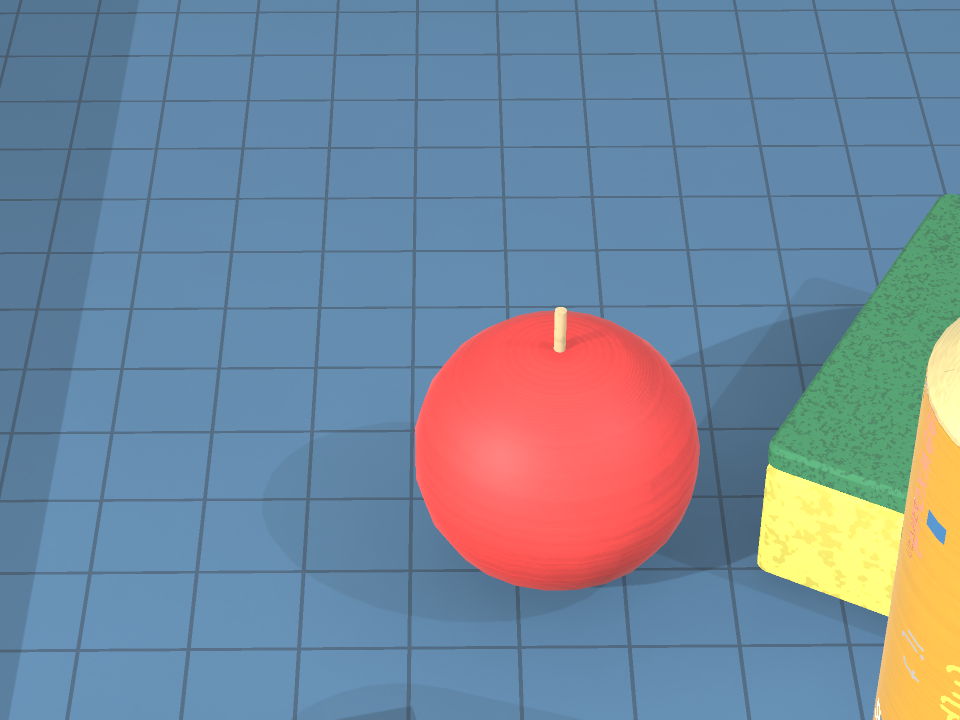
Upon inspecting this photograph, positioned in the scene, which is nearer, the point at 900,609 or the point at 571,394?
the point at 900,609

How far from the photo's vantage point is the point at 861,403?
20.84 inches

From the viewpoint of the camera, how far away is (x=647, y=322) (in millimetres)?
610

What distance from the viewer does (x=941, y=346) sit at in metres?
0.392

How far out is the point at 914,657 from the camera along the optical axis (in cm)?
40.9

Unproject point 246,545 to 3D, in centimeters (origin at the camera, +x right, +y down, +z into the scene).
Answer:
(-5.2, 4.1, 54.8)

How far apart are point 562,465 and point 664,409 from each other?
1.06 inches

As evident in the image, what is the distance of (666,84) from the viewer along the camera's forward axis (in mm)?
694

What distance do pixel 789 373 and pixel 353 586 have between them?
0.415 ft

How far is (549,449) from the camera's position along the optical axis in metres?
0.500

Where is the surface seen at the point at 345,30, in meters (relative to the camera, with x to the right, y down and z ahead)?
(-0.039, -0.096, 0.716)

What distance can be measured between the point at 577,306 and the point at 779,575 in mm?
107

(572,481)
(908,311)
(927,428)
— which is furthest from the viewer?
(908,311)

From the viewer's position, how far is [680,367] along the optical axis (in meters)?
0.597

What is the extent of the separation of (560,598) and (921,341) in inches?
3.89

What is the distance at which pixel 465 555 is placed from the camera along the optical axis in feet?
1.715

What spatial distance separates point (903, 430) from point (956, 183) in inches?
6.03

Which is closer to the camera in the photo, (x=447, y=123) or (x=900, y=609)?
(x=900, y=609)

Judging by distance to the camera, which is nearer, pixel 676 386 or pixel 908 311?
pixel 676 386

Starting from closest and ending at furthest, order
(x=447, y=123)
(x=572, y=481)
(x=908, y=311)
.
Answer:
(x=572, y=481)
(x=908, y=311)
(x=447, y=123)

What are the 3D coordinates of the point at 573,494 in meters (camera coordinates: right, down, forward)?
(0.019, 0.027, 0.501)

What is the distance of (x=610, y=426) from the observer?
503 mm

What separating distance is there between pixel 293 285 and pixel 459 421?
12.4 centimetres
